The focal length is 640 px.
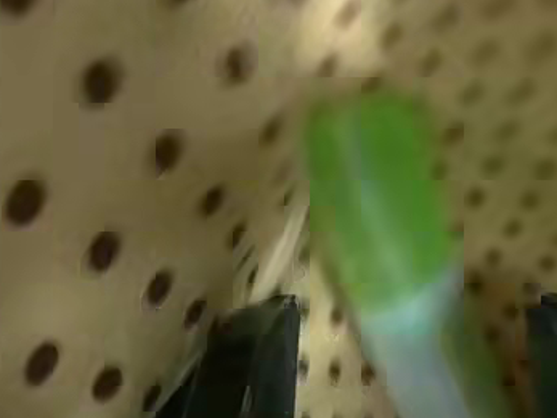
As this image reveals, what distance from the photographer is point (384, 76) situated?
0.103 m

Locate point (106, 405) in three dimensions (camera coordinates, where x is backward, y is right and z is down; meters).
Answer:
(-0.069, -0.018, 0.021)

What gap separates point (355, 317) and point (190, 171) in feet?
0.152

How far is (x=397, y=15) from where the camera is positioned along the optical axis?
0.323 ft

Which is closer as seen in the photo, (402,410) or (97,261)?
(97,261)

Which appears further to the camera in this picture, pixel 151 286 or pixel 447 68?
pixel 447 68

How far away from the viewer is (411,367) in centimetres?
10.6

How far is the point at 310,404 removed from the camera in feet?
0.361

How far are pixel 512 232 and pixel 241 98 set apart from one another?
0.057 meters

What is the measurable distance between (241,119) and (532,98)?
4.7 centimetres

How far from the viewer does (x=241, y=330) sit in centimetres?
8.4

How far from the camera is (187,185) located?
0.075 metres

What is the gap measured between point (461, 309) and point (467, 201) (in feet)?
0.063

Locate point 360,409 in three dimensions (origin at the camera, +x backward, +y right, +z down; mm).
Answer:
(-116, 16, 38)

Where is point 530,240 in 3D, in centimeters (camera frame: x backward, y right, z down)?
(-10.5, 4.4, 0.5)

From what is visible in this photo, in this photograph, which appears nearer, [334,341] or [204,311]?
[204,311]

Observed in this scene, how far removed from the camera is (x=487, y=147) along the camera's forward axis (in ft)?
0.340

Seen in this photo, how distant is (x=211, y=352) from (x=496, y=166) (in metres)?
0.056

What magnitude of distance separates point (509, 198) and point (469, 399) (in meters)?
0.036

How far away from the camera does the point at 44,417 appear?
0.065m

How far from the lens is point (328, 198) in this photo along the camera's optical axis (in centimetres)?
10.2
